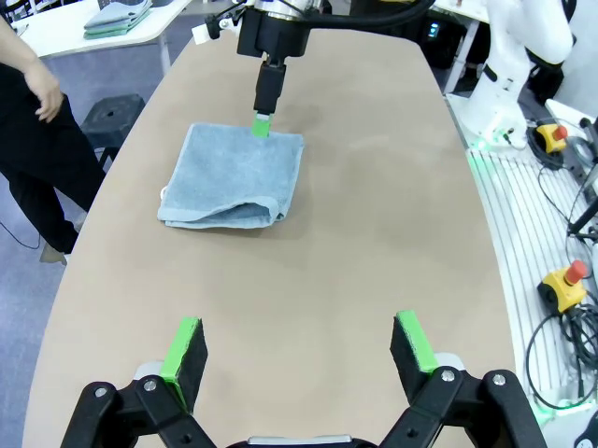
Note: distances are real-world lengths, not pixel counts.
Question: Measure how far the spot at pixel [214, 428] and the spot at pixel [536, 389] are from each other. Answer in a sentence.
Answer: The distance separating the spot at pixel [214, 428] and the spot at pixel [536, 389] is roughly 535 mm.

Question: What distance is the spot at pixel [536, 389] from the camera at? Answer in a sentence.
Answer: The distance from the camera to the spot at pixel [536, 389] is 445 mm.

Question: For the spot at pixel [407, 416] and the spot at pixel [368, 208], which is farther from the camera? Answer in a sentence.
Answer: Looking at the spot at pixel [407, 416] and the spot at pixel [368, 208], the one further back is the spot at pixel [368, 208].

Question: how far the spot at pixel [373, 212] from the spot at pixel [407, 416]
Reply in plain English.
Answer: Straight-line distance, the spot at pixel [373, 212] to the spot at pixel [407, 416]: 399 mm.

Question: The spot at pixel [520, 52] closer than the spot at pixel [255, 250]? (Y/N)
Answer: N.

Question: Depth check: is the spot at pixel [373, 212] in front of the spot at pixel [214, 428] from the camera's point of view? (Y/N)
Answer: N.

